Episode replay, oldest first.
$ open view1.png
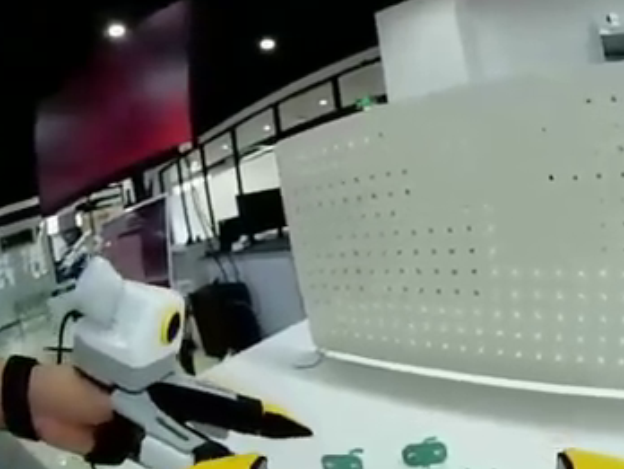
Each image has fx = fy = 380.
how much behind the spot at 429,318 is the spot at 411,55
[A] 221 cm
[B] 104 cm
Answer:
A
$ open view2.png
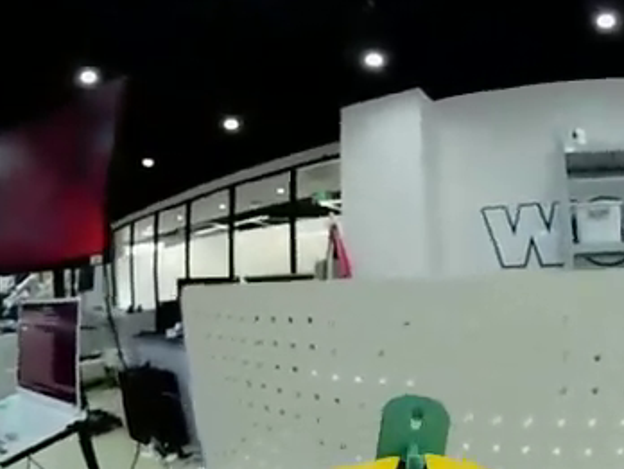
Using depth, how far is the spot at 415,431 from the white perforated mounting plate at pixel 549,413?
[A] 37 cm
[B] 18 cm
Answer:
B
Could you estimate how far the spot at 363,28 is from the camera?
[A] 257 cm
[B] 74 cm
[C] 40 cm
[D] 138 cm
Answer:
A
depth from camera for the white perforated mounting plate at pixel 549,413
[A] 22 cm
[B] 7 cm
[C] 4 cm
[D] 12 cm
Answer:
A
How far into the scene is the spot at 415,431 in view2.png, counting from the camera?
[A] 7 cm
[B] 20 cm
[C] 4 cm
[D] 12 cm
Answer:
D
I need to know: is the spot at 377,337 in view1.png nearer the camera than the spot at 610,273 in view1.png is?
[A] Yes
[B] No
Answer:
B
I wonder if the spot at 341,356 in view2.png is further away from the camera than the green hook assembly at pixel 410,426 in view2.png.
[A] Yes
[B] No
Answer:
A
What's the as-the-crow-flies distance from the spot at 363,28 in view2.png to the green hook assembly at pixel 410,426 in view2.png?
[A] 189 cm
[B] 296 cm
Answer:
B
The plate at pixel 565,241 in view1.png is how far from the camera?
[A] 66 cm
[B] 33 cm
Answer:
B
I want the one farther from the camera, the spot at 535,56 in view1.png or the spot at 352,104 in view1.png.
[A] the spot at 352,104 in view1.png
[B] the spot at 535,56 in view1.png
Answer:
A
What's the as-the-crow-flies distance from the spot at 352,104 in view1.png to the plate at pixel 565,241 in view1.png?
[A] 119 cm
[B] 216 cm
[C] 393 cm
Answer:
C
